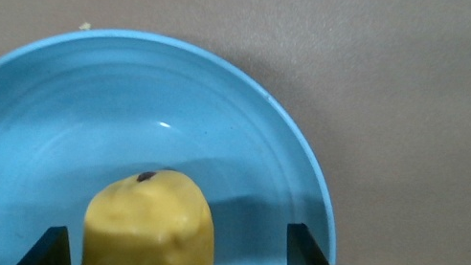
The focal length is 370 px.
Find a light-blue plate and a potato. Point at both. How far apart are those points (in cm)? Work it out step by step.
Light-blue plate: at (135, 99), depth ≈ 17.6 cm
Potato: at (149, 237), depth ≈ 13.6 cm
Gap across the image ≈ 5.3 cm
Depth gap = 17.6 - 13.6 = 4.0 cm
Straight-line distance = √(gap across the image² + depth gap²) = √(5.3² + 4.0²) = 6.6 cm
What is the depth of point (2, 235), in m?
0.18
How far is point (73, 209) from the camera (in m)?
0.18
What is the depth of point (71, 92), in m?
0.17
